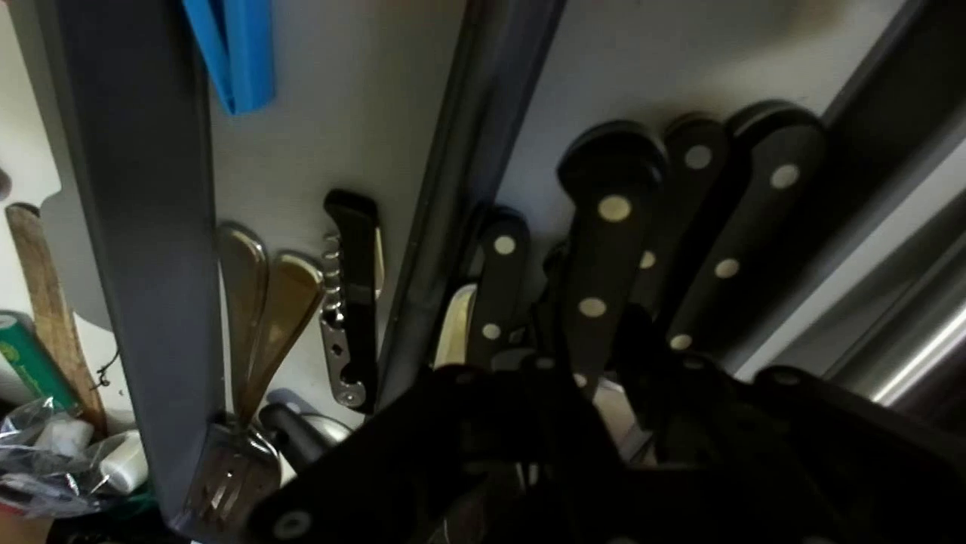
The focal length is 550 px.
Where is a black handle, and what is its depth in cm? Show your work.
Location: (504, 240)
Edge pixels: (478, 286), (518, 292)
Size in the image = √((518 − 478)² + (292 − 286)²) = 40 px
Actual size ≈ 1.5 cm
Distance = focal length × actual size ÷ size in the image = 550 × 1.5 ÷ 40 = 20.6 cm
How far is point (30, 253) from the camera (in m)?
0.29
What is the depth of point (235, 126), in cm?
20.6
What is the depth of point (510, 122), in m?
0.18
